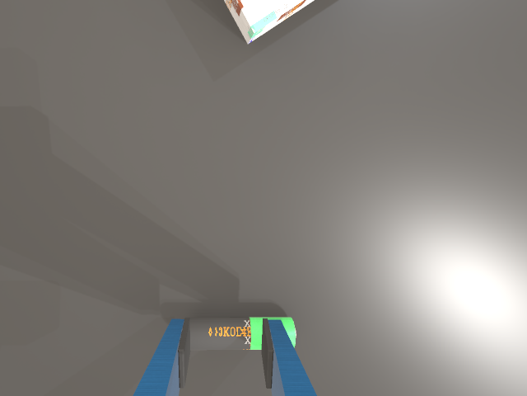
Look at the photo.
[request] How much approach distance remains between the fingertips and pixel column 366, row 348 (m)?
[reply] about 0.019 m
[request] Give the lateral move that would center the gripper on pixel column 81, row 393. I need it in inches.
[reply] 3.0 in left
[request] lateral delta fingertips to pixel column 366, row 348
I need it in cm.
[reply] 7.3 cm right
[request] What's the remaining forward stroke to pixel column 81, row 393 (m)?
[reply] about 0.014 m
